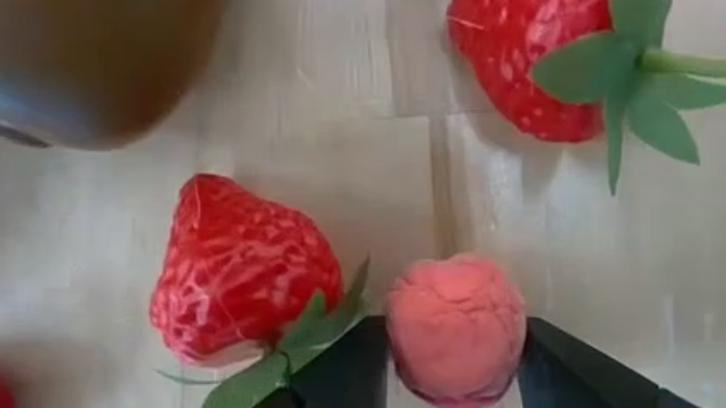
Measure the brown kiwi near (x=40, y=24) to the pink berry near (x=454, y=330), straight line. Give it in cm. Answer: Approx. 7.3 cm
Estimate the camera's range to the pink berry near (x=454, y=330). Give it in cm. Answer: Approx. 9.2 cm
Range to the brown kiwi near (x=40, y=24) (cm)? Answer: Approx. 7.4 cm
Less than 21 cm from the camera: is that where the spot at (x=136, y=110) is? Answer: Yes
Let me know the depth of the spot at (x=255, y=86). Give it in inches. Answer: Approx. 4.4 in
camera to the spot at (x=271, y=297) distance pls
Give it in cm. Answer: Approx. 8.5 cm
